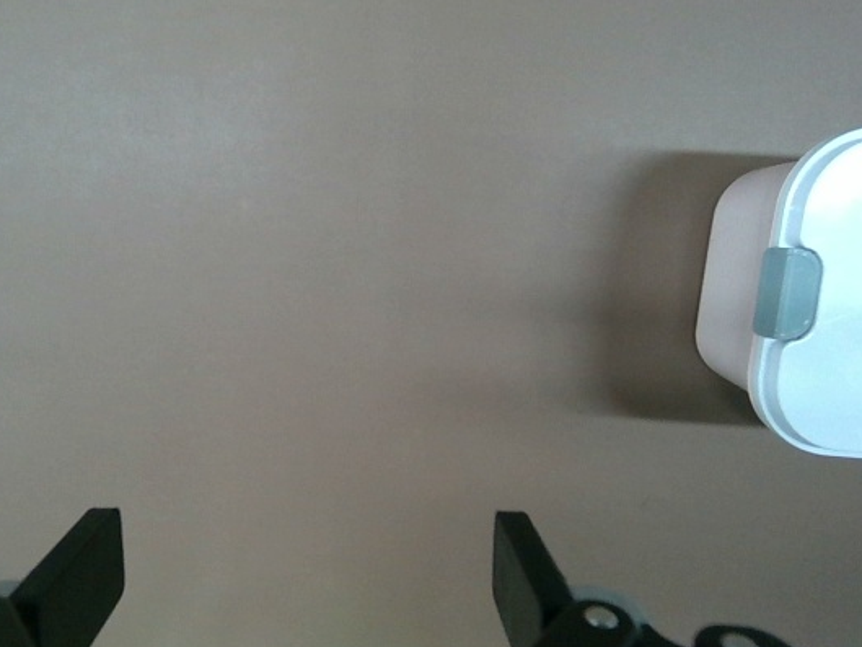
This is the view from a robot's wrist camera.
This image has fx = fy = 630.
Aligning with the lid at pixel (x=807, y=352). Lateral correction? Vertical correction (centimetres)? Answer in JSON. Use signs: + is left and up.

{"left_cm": -34.2, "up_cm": 0.4}

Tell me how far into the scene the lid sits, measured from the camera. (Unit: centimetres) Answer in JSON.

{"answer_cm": 45.2}

